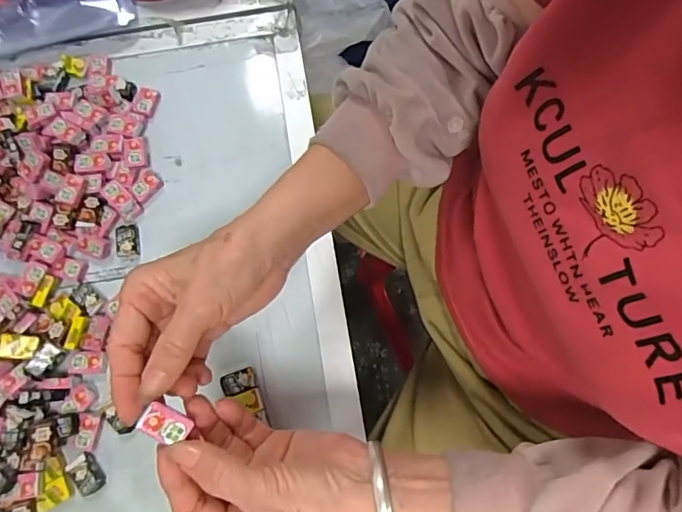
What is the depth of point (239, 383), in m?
0.385
